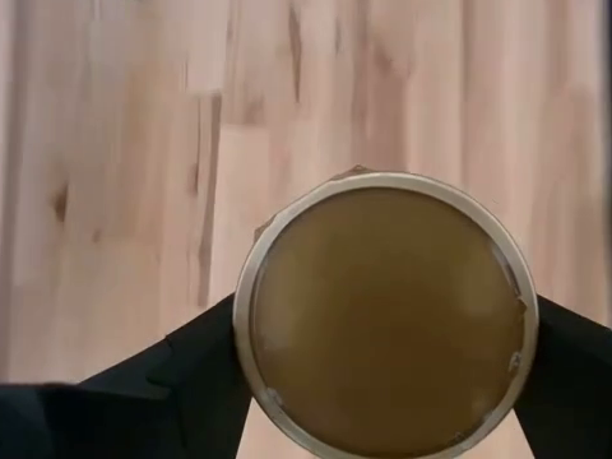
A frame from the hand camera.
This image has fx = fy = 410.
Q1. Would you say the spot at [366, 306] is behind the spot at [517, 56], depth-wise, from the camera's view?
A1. No

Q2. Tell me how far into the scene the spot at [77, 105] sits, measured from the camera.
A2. The camera is 391 millimetres from the spot at [77, 105].

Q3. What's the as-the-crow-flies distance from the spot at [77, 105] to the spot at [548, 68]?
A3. 447 millimetres

